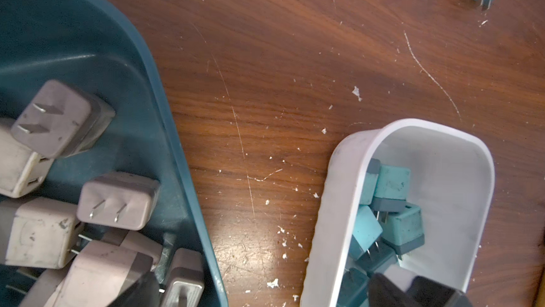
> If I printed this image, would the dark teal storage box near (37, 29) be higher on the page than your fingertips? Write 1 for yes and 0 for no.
1
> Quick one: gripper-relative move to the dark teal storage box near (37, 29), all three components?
left 13.9 cm, up 8.9 cm and forward 8.7 cm
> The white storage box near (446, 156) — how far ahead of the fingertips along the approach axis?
13.8 cm
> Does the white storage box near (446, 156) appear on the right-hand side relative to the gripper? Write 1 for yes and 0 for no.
1
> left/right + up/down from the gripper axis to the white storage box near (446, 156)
right 20.4 cm and down 2.6 cm
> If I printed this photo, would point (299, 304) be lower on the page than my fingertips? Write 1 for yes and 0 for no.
1
